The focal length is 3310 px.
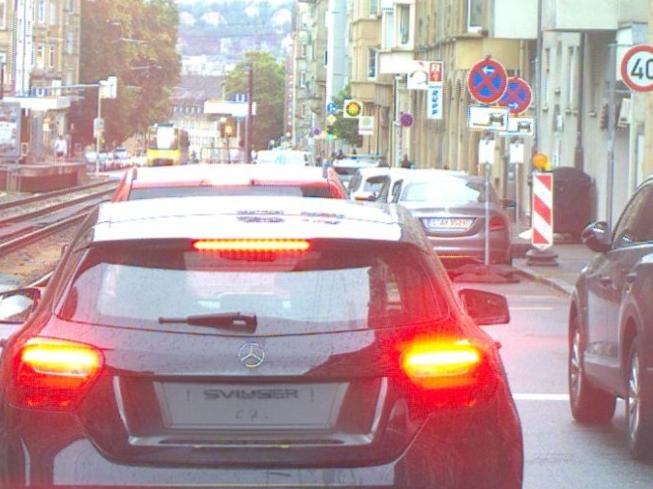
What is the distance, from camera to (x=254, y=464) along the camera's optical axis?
10330mm

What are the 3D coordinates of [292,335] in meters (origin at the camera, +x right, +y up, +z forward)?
(-0.11, -0.28, 10.40)

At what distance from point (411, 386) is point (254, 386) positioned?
50 cm

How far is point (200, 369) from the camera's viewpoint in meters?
10.4

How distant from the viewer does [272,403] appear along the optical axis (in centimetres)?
1037

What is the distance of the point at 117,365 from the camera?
10378 mm

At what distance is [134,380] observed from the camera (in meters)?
10.4

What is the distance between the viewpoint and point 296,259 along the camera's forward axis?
10.6m

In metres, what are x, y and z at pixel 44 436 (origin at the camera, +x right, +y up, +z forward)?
(-0.88, -0.60, 10.37)

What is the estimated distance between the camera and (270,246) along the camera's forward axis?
10.4 meters

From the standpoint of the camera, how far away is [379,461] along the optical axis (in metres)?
10.4

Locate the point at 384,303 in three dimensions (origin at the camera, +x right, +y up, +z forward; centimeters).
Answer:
(18, -19, 1041)

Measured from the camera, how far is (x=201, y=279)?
10.5 m

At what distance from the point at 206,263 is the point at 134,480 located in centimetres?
73
